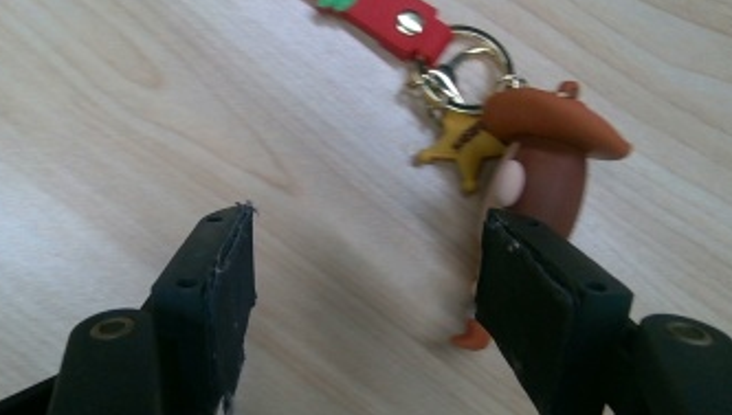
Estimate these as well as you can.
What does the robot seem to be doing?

It seems to be reaching down with its gripper open to pick up the keychain.

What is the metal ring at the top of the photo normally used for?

Holding keys

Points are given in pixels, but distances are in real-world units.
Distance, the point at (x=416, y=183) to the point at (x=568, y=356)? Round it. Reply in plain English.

The distance is about 8 cm.

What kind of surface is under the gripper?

Light wood-grain surface

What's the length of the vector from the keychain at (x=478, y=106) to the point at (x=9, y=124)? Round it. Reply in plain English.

Roughly 13 cm in a straight line.

